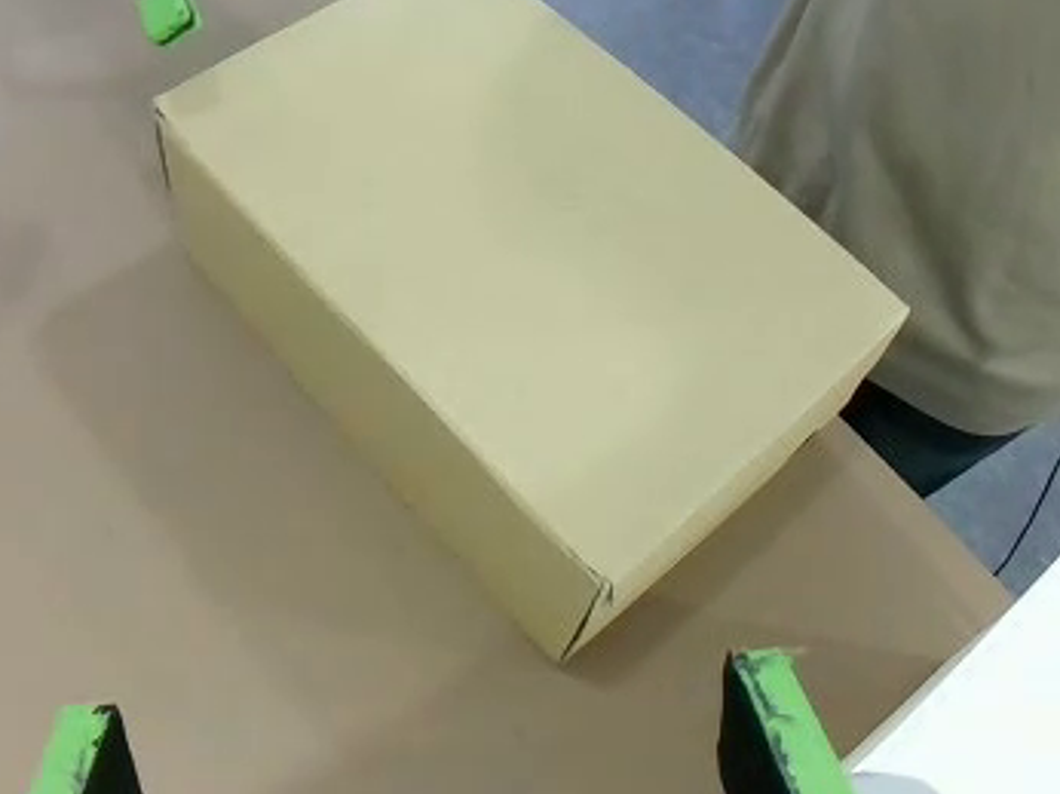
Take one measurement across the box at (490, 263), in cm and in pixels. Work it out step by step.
Physical span ~ 23.7 cm
Edges: (331, 412), (665, 101)
Span in pixels = sqrt((665 - 331)**2 + (412 - 101)**2) = 456 px
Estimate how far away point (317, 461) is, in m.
0.578
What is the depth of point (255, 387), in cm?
60.0
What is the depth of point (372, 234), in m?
0.509
